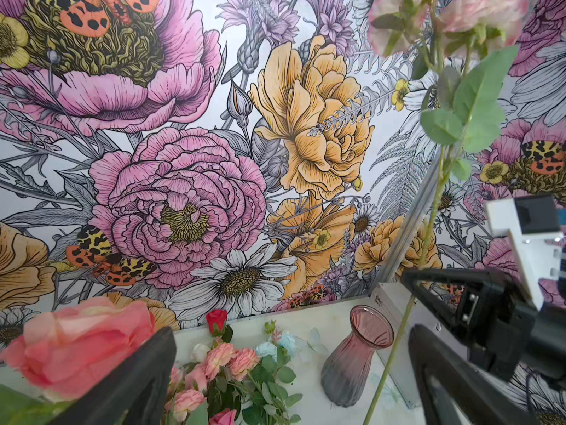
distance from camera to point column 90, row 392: 6.7 cm
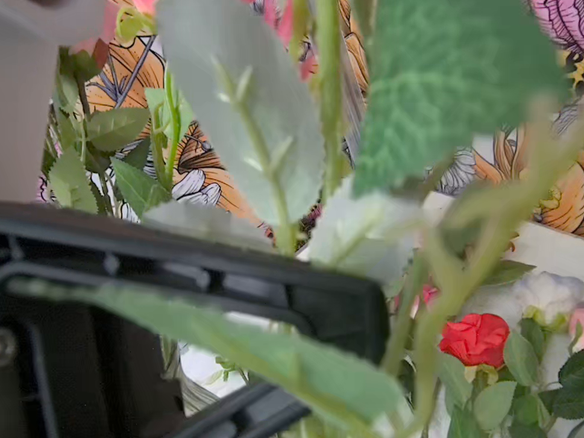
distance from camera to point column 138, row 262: 7.7 cm
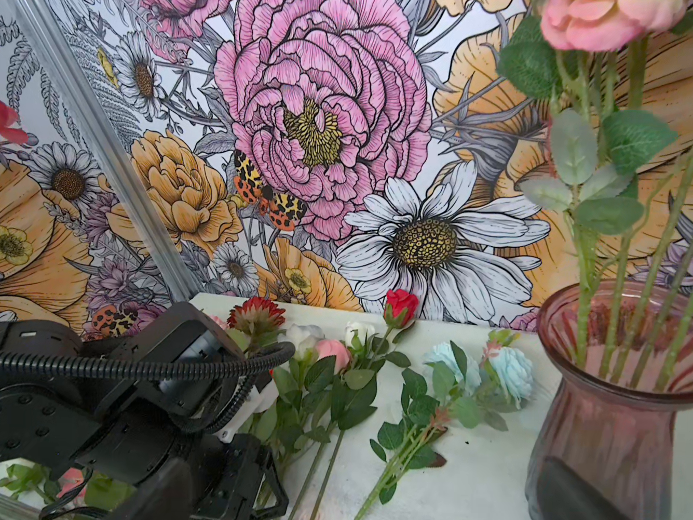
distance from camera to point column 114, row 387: 23.1 cm
